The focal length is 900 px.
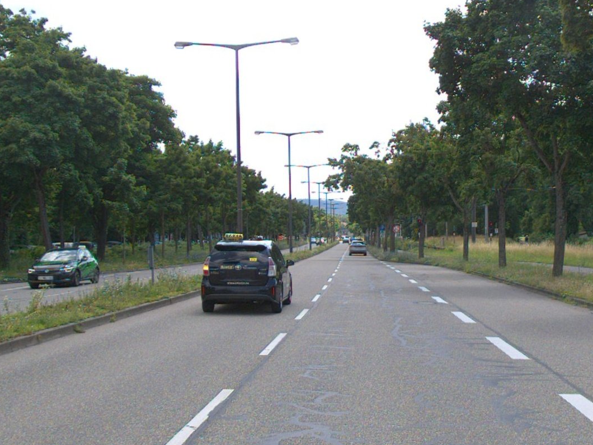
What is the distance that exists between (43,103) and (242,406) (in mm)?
44309

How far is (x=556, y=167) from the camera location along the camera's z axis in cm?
3277

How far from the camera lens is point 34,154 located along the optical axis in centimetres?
4433

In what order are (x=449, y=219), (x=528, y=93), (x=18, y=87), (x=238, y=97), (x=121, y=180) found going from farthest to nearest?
(x=449, y=219)
(x=121, y=180)
(x=18, y=87)
(x=238, y=97)
(x=528, y=93)

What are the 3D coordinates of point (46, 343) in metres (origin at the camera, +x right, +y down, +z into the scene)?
(-3.72, 1.74, 13.96)

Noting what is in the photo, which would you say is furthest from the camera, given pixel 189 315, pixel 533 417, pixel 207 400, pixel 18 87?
pixel 18 87

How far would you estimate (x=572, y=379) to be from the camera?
408 inches

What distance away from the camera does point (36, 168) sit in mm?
48644

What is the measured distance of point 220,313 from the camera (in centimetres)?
1990

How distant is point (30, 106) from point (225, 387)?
128ft

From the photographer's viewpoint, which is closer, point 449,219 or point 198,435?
point 198,435

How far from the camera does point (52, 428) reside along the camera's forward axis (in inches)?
304

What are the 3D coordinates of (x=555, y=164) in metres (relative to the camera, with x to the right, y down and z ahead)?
(9.59, -2.07, 32.76)

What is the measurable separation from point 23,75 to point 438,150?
23.7m

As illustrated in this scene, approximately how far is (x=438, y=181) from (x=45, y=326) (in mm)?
53055

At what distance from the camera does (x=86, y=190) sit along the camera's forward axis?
63.4 m

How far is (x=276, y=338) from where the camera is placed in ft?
48.4

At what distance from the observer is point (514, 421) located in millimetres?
7845

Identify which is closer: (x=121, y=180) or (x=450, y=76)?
(x=450, y=76)

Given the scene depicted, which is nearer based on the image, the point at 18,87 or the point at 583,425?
the point at 583,425

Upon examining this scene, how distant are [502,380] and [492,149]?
1504 inches

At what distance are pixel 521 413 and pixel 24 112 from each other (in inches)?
1621

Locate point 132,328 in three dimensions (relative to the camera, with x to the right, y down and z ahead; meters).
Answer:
(-2.89, 1.81, 16.40)
